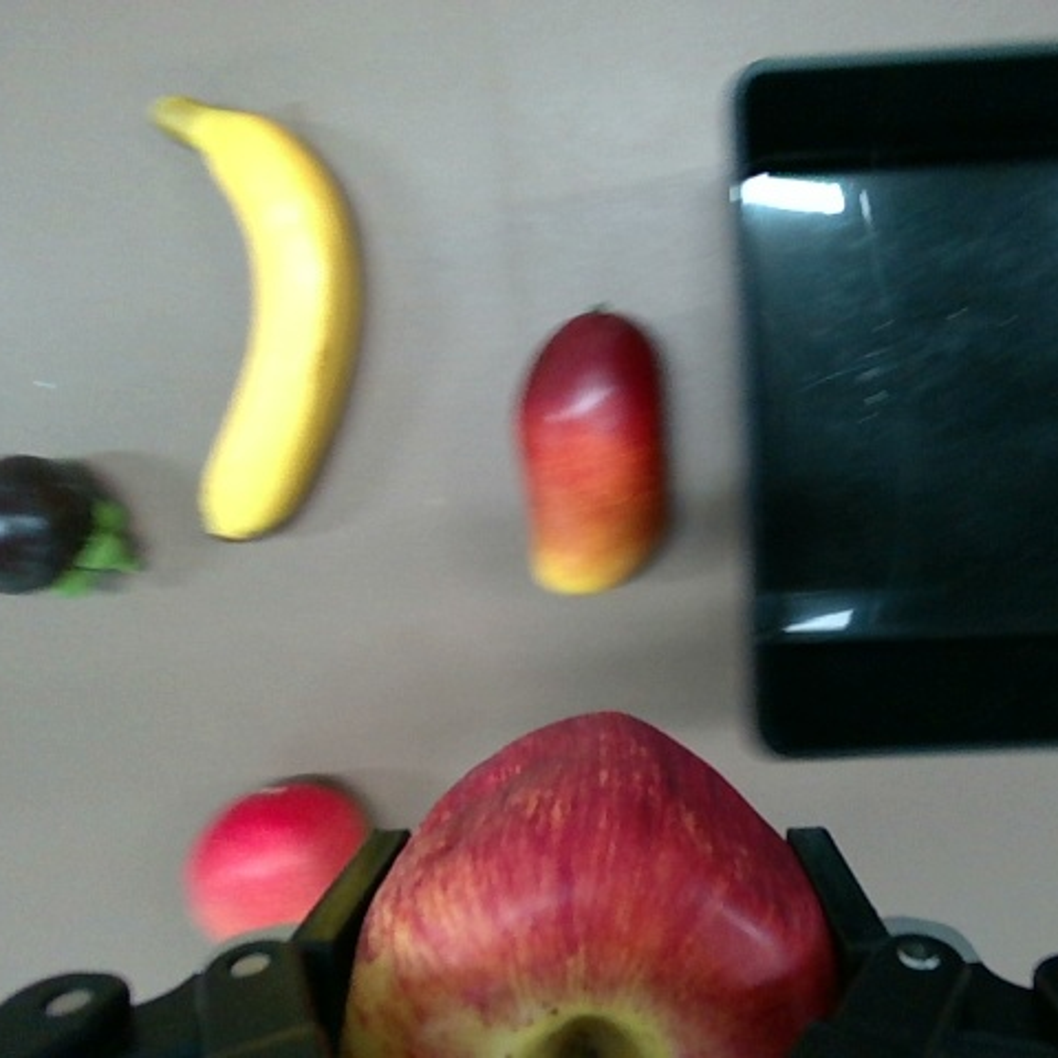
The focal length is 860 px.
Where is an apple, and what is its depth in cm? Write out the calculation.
Position in the image: (594, 902)
Endpoints: (382, 884), (810, 884)
Size in the image = 810 - 382 = 428 px
Real size ≈ 6.2 cm
Depth = focal length * real size / size in the image = 860 * 6.2 / 428 = 12.5 cm
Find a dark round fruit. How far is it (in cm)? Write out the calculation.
Position in the image: (20, 516)
Endpoints: (6, 591), (30, 456)
Size in the image = sqrt((30 - 6)^2 + (591 - 456)^2) = 137 px
Real size ≈ 6.0 cm
Depth = focal length * real size / size in the image = 860 * 6.0 / 137 = 37.7 cm
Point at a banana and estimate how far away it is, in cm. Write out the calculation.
Position in the image: (281, 188)
Endpoints: (247, 113), (294, 511)
Size in the image = sqrt((294 - 247)^2 + (511 - 113)^2) = 401 px
Real size ≈ 17.1 cm
Depth = focal length * real size / size in the image = 860 * 17.1 / 401 = 36.7 cm
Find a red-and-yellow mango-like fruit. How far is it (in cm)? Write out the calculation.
Position in the image: (594, 402)
Endpoints: (585, 314), (598, 591)
Size in the image = sqrt((598 - 585)^2 + (591 - 314)^2) = 277 px
Real size ≈ 11.6 cm
Depth = focal length * real size / size in the image = 860 * 11.6 / 277 = 36.0 cm
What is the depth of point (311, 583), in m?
0.415
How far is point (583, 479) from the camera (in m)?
0.342
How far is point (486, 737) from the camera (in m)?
0.430
